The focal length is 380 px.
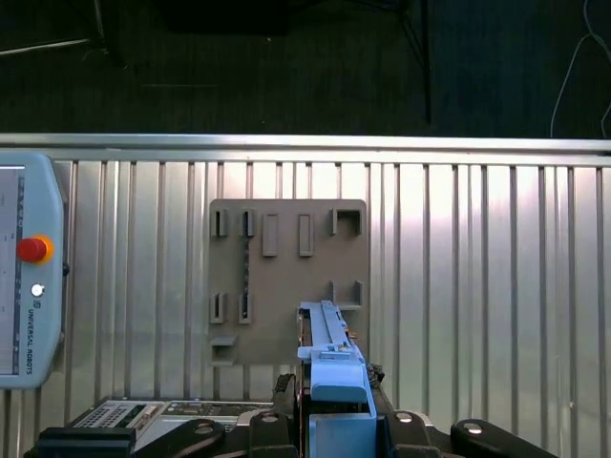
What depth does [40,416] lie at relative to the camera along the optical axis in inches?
19.41

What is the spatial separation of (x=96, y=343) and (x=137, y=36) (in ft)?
3.97

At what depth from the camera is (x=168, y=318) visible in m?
0.50

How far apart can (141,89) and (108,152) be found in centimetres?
94.3

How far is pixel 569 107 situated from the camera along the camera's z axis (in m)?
1.34

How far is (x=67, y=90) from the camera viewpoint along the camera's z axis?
51.25 inches

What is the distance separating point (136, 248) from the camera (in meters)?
0.50

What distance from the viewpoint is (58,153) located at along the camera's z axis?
0.51m

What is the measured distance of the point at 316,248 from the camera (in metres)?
0.49

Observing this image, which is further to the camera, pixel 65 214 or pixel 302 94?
pixel 302 94

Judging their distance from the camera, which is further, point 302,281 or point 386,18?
point 386,18

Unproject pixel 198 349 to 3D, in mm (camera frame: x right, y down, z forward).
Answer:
(-140, 152, 498)

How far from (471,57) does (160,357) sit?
54.73 inches

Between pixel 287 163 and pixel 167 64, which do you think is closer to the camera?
pixel 287 163

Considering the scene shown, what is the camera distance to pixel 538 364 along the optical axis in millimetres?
506

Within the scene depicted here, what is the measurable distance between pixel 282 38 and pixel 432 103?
576 millimetres

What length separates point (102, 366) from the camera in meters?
0.50

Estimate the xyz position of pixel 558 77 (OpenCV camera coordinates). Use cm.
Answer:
(90.8, -56.1, 133.9)

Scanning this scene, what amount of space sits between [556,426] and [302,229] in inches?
17.08

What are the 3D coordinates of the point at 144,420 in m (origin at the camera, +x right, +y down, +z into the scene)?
(-0.183, 0.213, 0.429)

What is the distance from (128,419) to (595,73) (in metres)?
1.73
